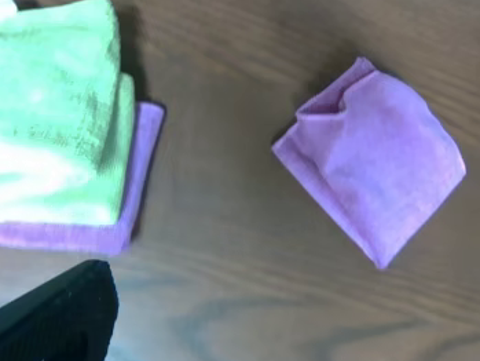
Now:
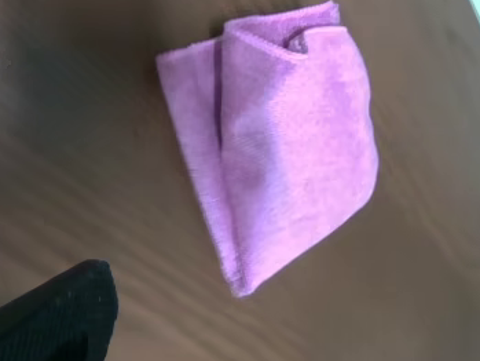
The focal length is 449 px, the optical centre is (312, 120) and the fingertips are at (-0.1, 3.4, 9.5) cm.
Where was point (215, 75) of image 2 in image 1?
[307, 142]
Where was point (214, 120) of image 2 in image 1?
[316, 169]
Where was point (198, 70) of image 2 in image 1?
[297, 143]
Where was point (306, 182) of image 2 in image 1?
[395, 182]
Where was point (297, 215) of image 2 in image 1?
[398, 206]
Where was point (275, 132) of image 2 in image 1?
[357, 160]
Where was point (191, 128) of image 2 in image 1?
[307, 179]
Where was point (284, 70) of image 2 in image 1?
[338, 126]
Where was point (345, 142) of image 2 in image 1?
[416, 144]
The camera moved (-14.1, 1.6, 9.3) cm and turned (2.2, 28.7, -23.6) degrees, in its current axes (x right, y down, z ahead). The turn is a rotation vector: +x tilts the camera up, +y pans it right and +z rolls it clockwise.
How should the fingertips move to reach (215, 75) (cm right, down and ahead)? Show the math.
Same point in image 1: (307, 142)
Lens distortion: small
Without the rotation = (307, 142) rotated by (-2.2, -28.7, 23.6) degrees = (52, 108)
Parallax in x = 52 - 215 = -163 px
Pixels from centre = 52 - 312 = -260 px
Depth = (focal length × move right - pixels from centre × move ahead) / parallax = (449 × (-14.1) - (-260) × 9.3) / (-163) = (-6330.9 - (-2418)) / (-163) = -3912.9 / (-163) = 24.0 cm
Right of the camera = (x - centre x) × depth / focal length = (215 - 312) × 24.0 / 449 = -5.2 cm
Down from the camera = (y - centre y) × depth / focal length = (75 - 120) × 24.0 / 449 = -2.4 cm
Offset = (right, down, depth) - fingertips = (-5.2, -2.4, 24.0) - (-0.1, 3.4, 9.5) = (-5.1, -5.8, 14.5) cm
Between the fingers? no
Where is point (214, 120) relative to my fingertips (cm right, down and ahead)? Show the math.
Same point in image 1: (316, 169)
Lens distortion: small
Without the rotation = (316, 169) rotated by (-2.2, -28.7, 23.6) degrees = (49, 141)
Parallax in x = 49 - 214 = -165 px
Pixels from centre = 49 - 312 = -263 px
Depth = (focal length × move right - pixels from centre × move ahead) / parallax = (449 × (-14.1) - (-263) × 9.3) / (-165) = (-6330.9 - (-2445.9)) / (-165) = -3885 / (-165) = 23.5 cm
Right of the camera = (x - centre x) × depth / focal length = (214 - 312) × 23.5 / 449 = -5.1 cm
Down from the camera = (y - centre y) × depth / focal length = (120 - 120) × 23.5 / 449 = 0.0 cm
Offset = (right, down, depth) - fingertips = (-5.1, 0.0, 23.5) - (-0.1, 3.4, 9.5) = (-5.0, -3.4, 14.0) cm
Between the fingers? no
